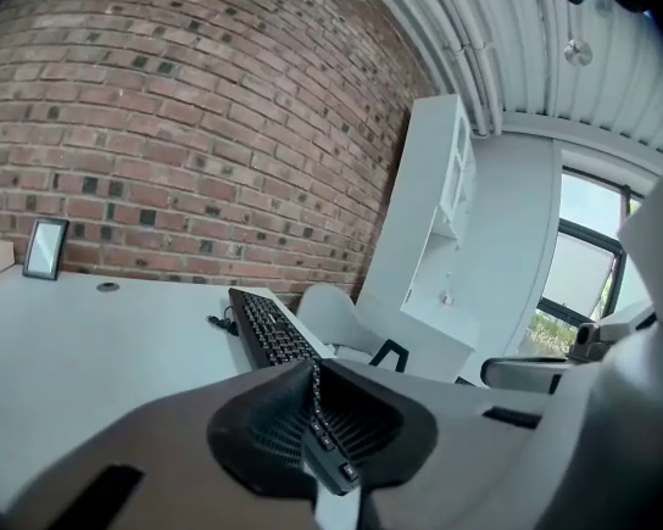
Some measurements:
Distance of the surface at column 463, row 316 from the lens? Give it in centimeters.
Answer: 147.8 centimeters, roughly.
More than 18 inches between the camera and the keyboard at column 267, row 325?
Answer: no
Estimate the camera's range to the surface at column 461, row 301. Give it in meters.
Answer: Depth: 1.510 meters.
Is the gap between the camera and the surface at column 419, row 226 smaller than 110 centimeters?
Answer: yes
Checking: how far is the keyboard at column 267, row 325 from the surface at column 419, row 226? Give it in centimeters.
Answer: Somewhere around 78.5 centimeters.
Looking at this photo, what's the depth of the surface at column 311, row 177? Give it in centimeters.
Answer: The depth is 65.9 centimeters.
